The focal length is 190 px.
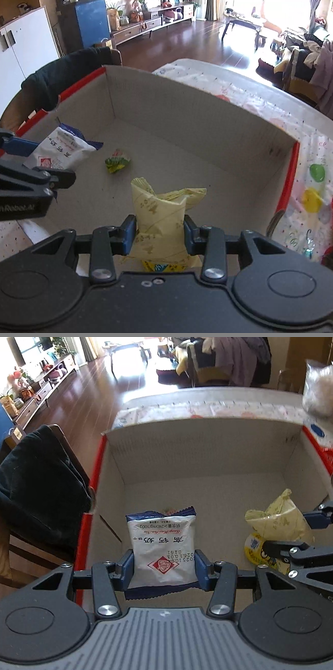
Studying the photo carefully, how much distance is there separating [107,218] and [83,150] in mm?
95

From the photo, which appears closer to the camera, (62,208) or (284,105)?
(62,208)

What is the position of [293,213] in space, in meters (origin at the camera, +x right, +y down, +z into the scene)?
(0.186, 0.066, 0.227)

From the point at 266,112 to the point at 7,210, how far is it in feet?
1.394

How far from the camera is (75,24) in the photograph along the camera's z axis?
1378 mm

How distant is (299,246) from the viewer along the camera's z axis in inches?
7.83

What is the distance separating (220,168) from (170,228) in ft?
0.540

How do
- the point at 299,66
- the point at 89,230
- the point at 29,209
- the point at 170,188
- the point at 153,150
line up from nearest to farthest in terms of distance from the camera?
the point at 29,209 → the point at 89,230 → the point at 170,188 → the point at 153,150 → the point at 299,66

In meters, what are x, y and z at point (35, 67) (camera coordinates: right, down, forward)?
(-1.164, -0.910, 1.243)

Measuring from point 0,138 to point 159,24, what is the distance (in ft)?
10.591

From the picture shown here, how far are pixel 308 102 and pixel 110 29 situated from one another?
2345 millimetres

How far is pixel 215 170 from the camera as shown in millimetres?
264

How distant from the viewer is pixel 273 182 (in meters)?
0.184

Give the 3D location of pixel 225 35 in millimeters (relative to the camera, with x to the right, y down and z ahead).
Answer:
(1091, -2369, 2727)

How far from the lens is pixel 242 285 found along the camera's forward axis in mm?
48

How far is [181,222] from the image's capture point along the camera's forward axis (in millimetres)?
124

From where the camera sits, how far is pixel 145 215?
131 mm

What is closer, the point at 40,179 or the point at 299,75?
the point at 40,179

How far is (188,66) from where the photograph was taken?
0.448 m

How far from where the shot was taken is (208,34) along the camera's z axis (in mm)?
2803

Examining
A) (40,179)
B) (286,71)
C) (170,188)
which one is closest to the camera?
(40,179)

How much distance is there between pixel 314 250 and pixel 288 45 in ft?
8.416

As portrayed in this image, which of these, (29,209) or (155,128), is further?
(155,128)
